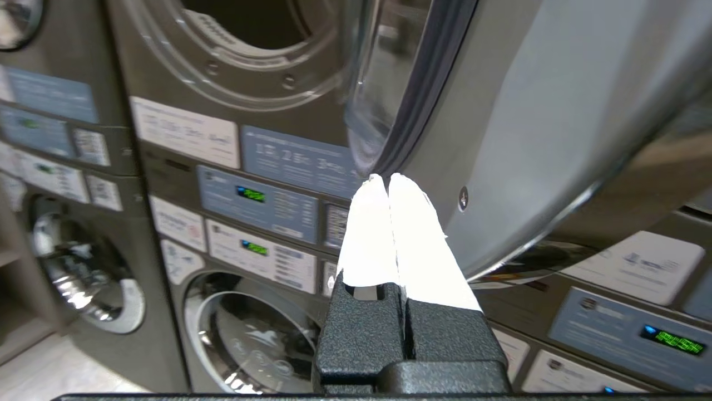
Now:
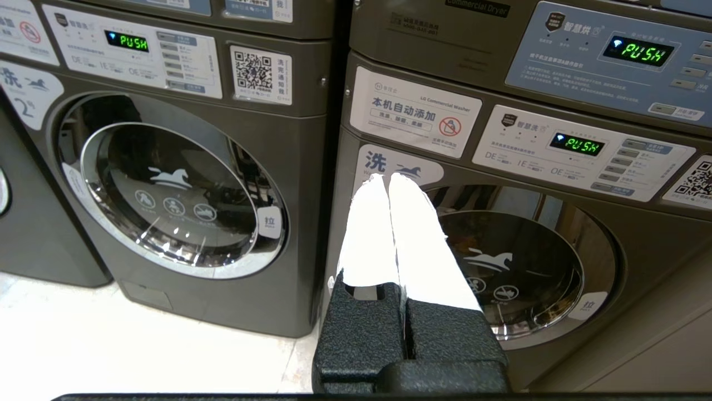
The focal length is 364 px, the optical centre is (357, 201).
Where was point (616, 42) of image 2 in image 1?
[649, 329]
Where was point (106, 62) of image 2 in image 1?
[236, 257]
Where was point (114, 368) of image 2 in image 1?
out of view
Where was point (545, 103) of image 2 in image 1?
[589, 359]
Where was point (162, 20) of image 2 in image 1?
[281, 240]
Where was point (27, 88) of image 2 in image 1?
[180, 259]
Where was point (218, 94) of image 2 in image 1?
[311, 291]
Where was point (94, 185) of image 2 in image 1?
[203, 328]
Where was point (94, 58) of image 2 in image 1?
[229, 253]
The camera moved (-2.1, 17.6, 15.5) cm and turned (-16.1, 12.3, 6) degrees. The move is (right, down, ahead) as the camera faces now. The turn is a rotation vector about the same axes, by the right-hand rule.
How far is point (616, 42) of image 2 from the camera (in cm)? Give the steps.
In image 1: (649, 329)
Lens distortion: small
Without the rotation = (649, 329) rotated by (16.1, -12.3, -6) degrees = (534, 191)
Disparity in y = 191 - 42 = 149 px
Pixels from centre = 191 - 201 = -10 px
Depth = (focal length × move down - pixels from centre × move ahead) / disparity = (364 × 17.6 - (-10) × 15.5) / 149 = (6406.4 - (-155)) / 149 = 6561.4 / 149 = 44.0 cm
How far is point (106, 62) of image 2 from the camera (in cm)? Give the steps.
In image 1: (236, 257)
Lens distortion: small
Without the rotation = (236, 257) rotated by (16.1, -12.3, -6) degrees = (144, 172)
Disparity in y = 172 - 62 = 110 px
Pixels from centre = 172 - 201 = -29 px
Depth = (focal length × move down - pixels from centre × move ahead) / disparity = (364 × 17.6 - (-29) × 15.5) / 110 = (6406.4 - (-449.5)) / 110 = 6855.9 / 110 = 62.3 cm
